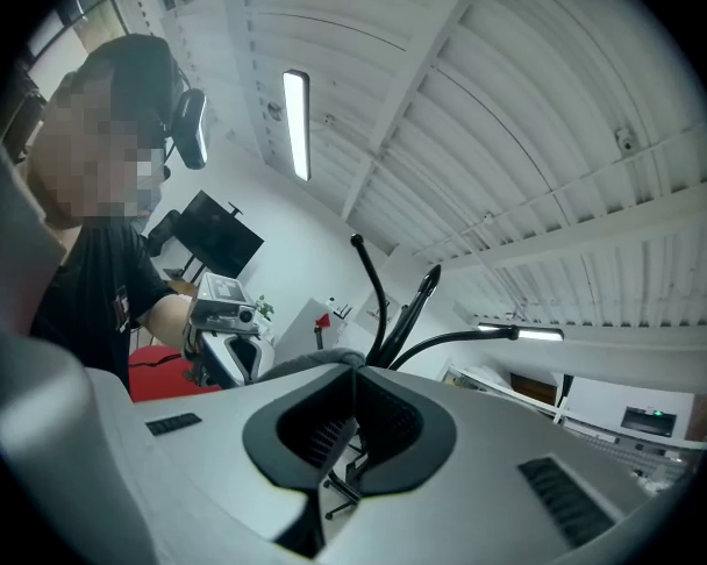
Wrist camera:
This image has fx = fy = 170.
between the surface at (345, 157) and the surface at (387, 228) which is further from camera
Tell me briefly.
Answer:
The surface at (387, 228), it's more distant.
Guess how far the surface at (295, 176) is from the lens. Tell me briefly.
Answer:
It's roughly 2.41 meters from the lens.
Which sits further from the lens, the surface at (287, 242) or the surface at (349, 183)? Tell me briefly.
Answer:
That's the surface at (287, 242).
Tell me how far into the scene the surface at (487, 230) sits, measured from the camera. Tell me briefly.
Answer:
It's 1.34 meters away.
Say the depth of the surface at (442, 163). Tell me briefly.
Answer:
That's 1.11 meters.
